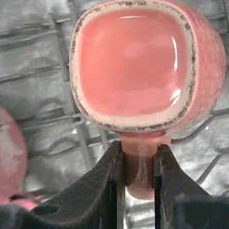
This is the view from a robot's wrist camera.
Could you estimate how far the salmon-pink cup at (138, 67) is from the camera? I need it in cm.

about 11.1 centimetres

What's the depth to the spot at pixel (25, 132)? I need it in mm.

about 238 millimetres

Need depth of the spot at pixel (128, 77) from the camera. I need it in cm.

about 11.2 centimetres

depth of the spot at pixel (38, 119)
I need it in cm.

about 23.5 centimetres

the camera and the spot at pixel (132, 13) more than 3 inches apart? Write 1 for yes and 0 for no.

1

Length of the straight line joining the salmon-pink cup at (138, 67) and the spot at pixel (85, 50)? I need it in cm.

about 1.9 centimetres

